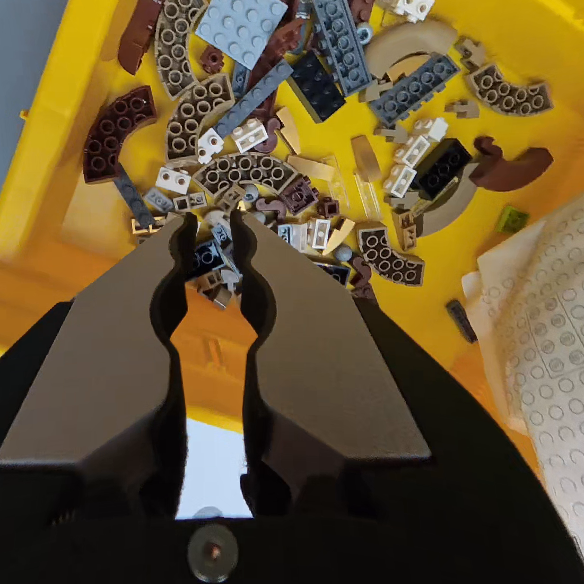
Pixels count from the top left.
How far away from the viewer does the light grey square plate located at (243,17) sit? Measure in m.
0.188
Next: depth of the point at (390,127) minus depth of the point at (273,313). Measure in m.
0.139
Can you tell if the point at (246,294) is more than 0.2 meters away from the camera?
no
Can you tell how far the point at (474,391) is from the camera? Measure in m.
0.292
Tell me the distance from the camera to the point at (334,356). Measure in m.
0.085
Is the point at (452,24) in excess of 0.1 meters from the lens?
yes
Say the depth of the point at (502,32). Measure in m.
0.222
